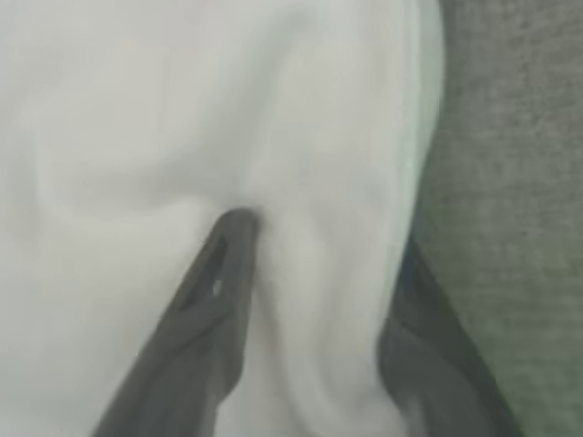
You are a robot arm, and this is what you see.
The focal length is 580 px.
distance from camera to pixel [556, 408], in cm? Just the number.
8.7

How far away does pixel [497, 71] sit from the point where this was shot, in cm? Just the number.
8.8

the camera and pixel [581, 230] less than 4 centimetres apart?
No.

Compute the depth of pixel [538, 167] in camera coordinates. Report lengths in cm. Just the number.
8.6

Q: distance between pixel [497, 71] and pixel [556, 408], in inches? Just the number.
2.0

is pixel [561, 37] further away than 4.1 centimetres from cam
Yes.

